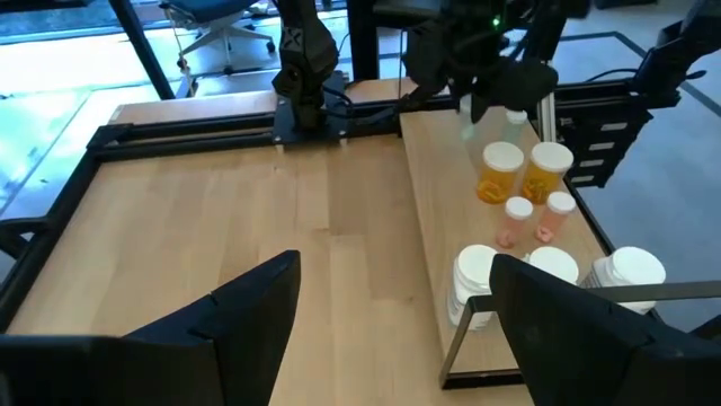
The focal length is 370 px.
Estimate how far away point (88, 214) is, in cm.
54.0
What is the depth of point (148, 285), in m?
0.456
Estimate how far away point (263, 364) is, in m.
0.080
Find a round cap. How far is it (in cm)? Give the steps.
Location: (552, 157)
Endpoints: (531, 157), (572, 157)
Apparent size = 572 - 531 = 41 px
Real size ≈ 4.7 cm
Depth = focal length · real size / apparent size = 370 · 4.7 / 41 = 42.4 cm
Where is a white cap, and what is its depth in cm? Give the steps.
Location: (501, 152)
Endpoints: (483, 156), (523, 156)
Apparent size = 523 - 483 = 40 px
Real size ≈ 4.5 cm
Depth = focal length · real size / apparent size = 370 · 4.5 / 40 = 41.6 cm
